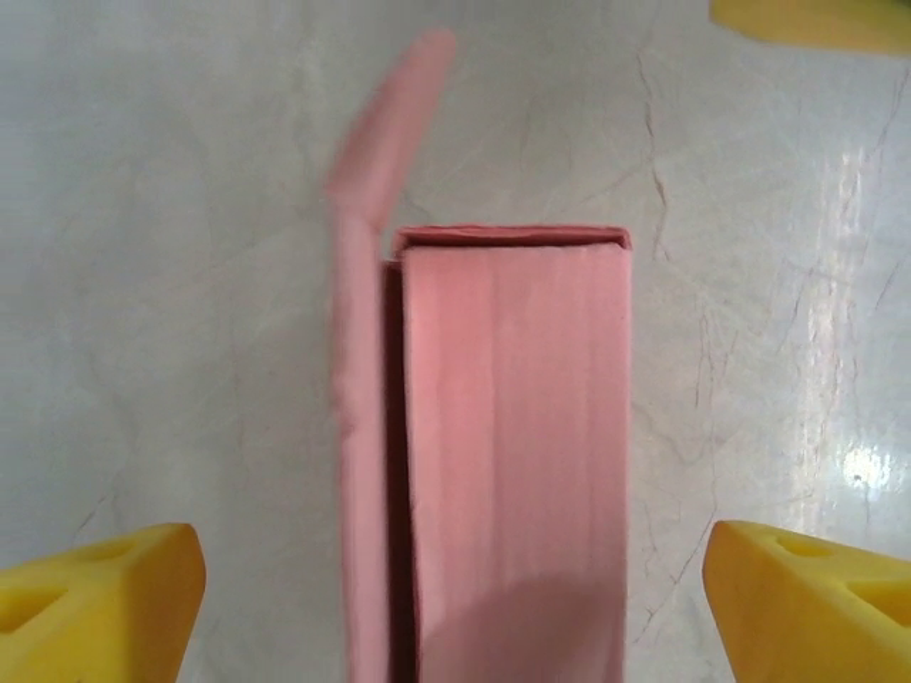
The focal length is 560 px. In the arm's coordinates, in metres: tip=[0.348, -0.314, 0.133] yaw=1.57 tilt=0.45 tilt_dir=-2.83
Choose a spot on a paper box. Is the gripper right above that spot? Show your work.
Paper box: at (513, 456)
Where the gripper would land: (452, 554)
Error right in the picture ≈ 0.010 m
Error up in the picture ≈ 0.017 m
Picture right, in the arm's axes = (cos(yaw), sin(yaw)) = (cos(1.57), sin(1.57)) = (0.001, 1.000)
Picture up, in the arm's axes = (-sin(yaw), cos(yaw)) = (-1.000, 0.001)
Move = error right · picture right + error up · picture up = 0.010 · (0.001, 1.000) + 0.017 · (-1.000, 0.001) = (-0.017, 0.010) m
Goal = tip + move = (0.348, -0.314) + (-0.017, 0.010) = (0.331, -0.304) m
Distance to move = √((-0.017)² + 0.010²) = 0.01972 m
Lined up (within 0.02 m)? 0.01972 < 0.02, so yes
